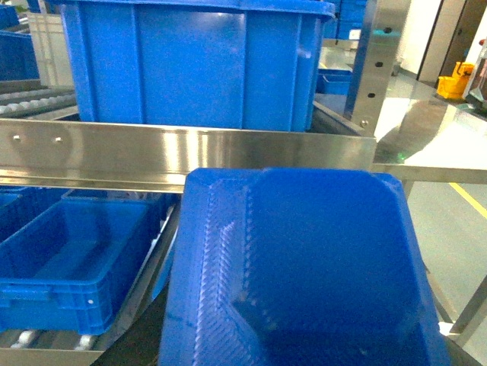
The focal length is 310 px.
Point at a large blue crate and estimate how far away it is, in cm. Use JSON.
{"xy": [191, 64], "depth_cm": 38.5}
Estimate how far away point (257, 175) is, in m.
0.08
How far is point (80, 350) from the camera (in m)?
0.70
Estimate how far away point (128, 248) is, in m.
0.87
